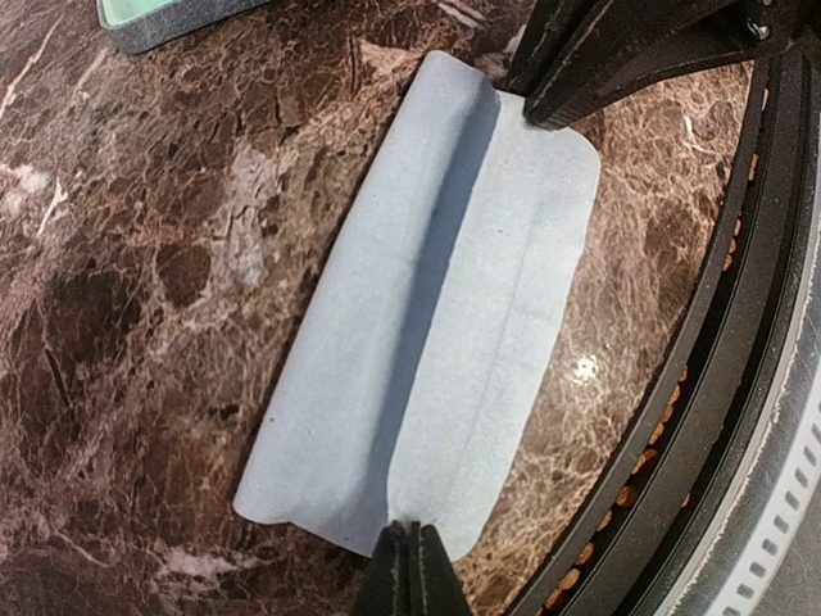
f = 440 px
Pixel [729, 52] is 5.1 cm above the table.
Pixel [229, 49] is 0.0 cm above the table.
